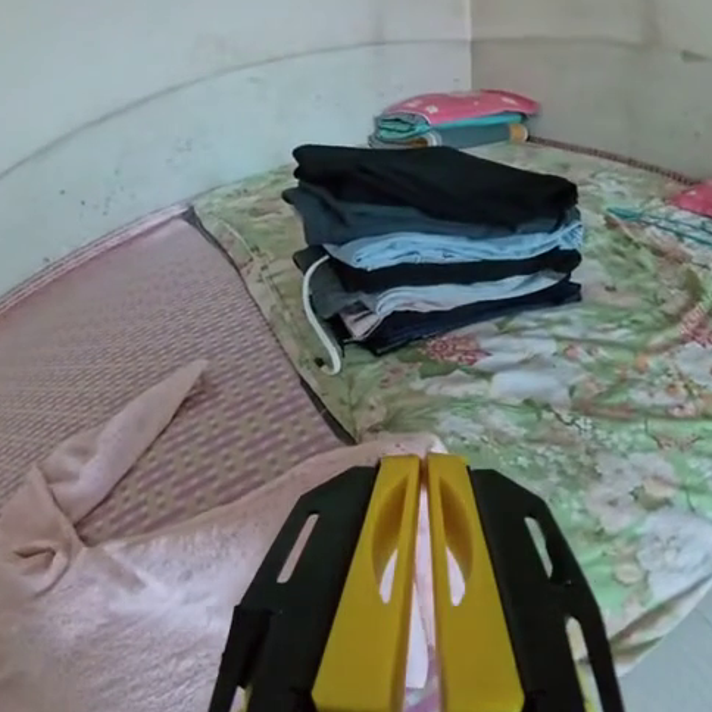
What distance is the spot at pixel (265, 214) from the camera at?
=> 1.329 metres from the camera.
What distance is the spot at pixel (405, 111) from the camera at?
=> 1.945 metres from the camera.
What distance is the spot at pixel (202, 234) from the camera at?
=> 1.467 metres from the camera.
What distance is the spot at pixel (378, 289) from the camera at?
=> 0.590 metres from the camera.
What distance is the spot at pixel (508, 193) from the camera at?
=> 0.573 metres from the camera.
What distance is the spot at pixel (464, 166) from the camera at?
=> 0.630 metres from the camera.
